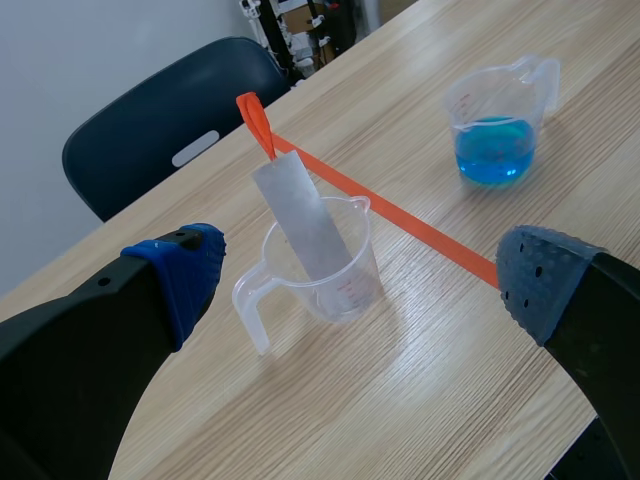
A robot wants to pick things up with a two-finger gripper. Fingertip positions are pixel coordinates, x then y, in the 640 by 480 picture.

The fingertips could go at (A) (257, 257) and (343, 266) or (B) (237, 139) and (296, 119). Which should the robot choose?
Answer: A

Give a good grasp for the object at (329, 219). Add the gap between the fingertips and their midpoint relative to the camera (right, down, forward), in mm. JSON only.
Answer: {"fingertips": [[254, 150], [276, 110]], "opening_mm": 55, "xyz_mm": [-49, -101, 337]}

